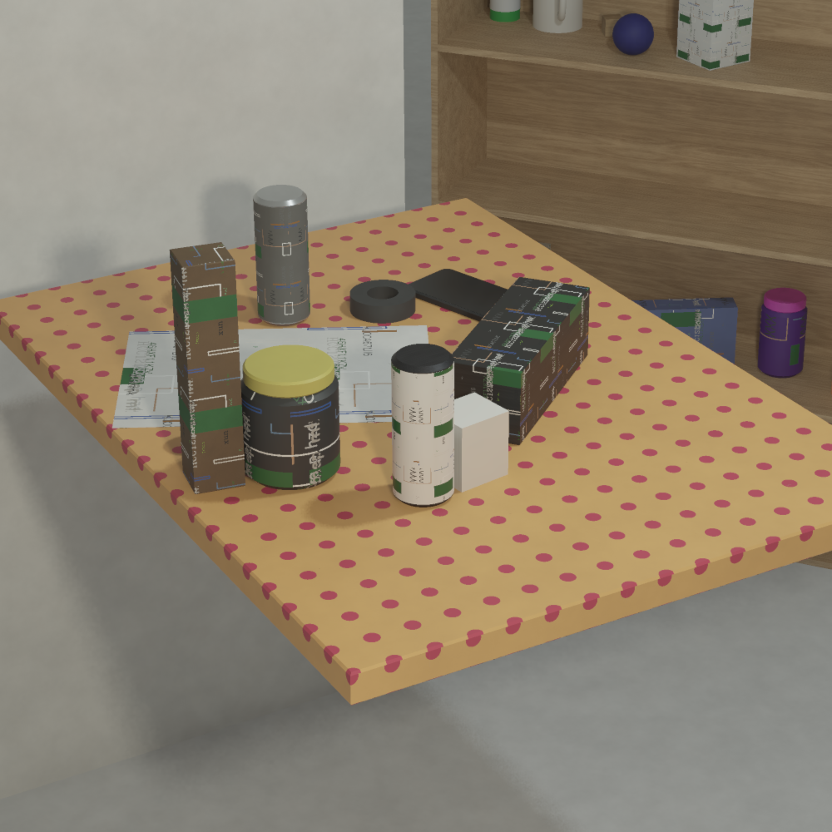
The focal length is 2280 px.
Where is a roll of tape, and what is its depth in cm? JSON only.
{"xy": [382, 301], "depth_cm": 229.0}
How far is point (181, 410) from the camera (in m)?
1.970
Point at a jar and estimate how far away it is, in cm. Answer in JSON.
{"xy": [290, 417], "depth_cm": 194.1}
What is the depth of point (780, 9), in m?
3.159
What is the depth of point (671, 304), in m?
3.295
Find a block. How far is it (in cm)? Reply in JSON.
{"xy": [479, 442], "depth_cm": 196.6}
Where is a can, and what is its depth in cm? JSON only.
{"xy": [281, 255], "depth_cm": 224.4}
